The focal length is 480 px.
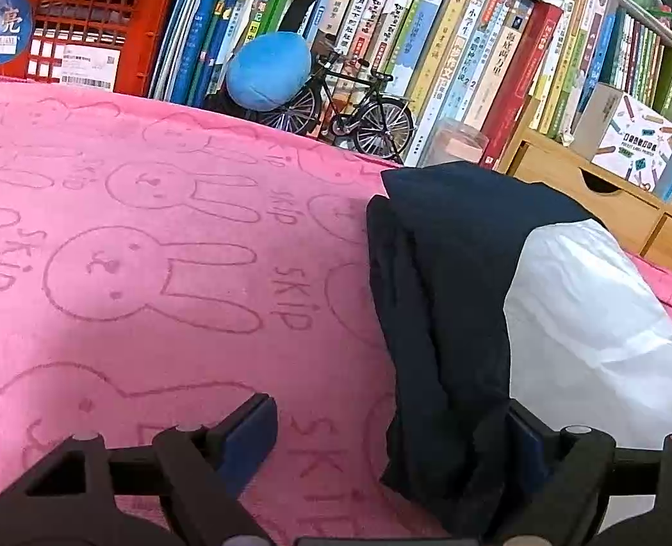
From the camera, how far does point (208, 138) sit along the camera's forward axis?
0.365m

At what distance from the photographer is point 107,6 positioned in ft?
1.077

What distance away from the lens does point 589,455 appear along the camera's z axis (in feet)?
0.257

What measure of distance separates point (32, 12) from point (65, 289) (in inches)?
12.70

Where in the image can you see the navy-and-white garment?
(442, 295)

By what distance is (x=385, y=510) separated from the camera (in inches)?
5.55

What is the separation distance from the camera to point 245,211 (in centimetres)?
28.1

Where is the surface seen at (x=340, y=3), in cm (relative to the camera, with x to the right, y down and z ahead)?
(-0.2, -25.2, 39.9)

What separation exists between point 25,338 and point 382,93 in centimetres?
40.0

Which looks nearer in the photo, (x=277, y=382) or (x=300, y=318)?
(x=277, y=382)

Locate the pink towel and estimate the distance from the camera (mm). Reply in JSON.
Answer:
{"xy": [102, 263], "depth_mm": 199}

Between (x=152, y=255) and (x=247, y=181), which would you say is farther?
(x=247, y=181)

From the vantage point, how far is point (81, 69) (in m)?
0.353

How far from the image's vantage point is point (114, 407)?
0.141 m

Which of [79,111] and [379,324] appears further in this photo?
[79,111]

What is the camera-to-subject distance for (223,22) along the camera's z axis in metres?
0.366

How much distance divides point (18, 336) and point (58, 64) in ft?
1.040

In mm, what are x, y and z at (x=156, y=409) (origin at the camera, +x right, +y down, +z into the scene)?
(-60, 44, 146)

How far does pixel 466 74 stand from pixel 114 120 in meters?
0.338
